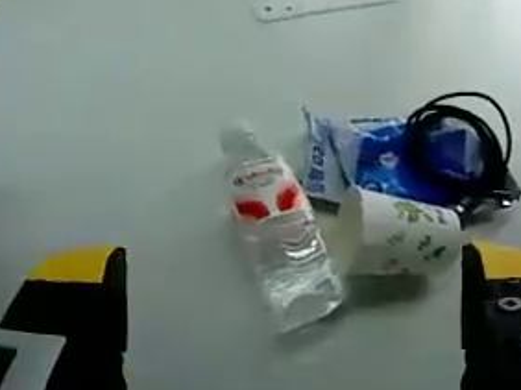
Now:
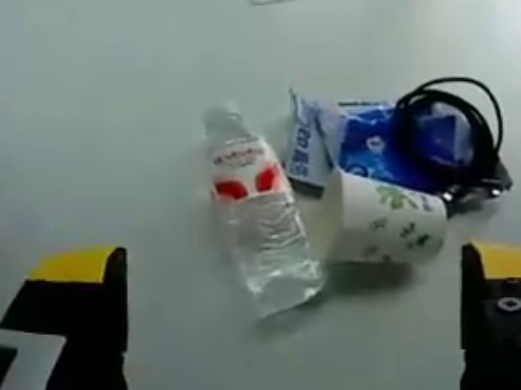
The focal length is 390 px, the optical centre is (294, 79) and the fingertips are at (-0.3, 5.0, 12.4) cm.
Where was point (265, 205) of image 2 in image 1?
[285, 224]
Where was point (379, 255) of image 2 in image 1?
[398, 268]
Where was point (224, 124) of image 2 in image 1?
[241, 144]
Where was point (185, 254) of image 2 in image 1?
[206, 271]
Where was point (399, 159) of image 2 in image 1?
[412, 174]
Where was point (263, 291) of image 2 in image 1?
[287, 306]
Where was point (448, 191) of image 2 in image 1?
[460, 203]
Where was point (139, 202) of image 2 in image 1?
[155, 220]
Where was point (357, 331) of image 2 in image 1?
[376, 343]
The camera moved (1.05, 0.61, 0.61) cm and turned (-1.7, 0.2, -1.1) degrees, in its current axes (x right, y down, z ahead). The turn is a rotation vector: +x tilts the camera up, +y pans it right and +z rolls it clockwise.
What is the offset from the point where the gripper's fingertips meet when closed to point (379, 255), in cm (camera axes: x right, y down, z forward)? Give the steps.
Same point in image 1: (398, 268)
Lens distortion: too large to triangulate
Depth by eye ≈ 23.6 cm
Right of the camera ≈ 5.6 cm
Down from the camera ≈ 11.7 cm
From the fingertips = (right, down, depth) - fingertips = (5.6, 11.7, 23.6) - (-0.3, 5.0, 12.4) = (5.9, 6.7, 11.2) cm
Between the fingers? no
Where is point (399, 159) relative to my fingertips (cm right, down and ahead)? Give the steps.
Same point in image 1: (412, 174)
Lens distortion: small
Corrected for the turn = (412, 174) rotated by (1.7, -0.2, 1.1) degrees = (408, 164)
Disparity in x = 408 - 399 = 9 px, too small to triangulate
Depth by eye ≈ 33.2 cm
Right of the camera ≈ 9.3 cm
Down from the camera ≈ 7.1 cm
From the fingertips = (right, down, depth) - fingertips = (9.3, 7.1, 33.2) - (-0.3, 5.0, 12.4) = (9.6, 2.1, 20.8) cm
Between the fingers? no
